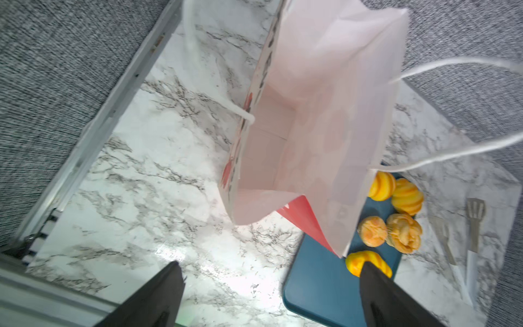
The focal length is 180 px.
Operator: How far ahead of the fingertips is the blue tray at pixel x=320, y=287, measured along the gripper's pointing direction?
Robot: 18.7 cm
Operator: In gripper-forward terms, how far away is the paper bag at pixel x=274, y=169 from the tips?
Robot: 27.9 cm
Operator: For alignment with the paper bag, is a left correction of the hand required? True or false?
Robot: false
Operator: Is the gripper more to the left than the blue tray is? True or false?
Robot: true
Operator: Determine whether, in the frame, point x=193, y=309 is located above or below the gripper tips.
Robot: below
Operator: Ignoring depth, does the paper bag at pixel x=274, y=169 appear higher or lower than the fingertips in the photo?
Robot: higher
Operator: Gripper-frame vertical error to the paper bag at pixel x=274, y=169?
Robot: down: 9.1 cm
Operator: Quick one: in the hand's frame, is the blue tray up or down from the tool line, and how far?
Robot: down: 32.1 cm
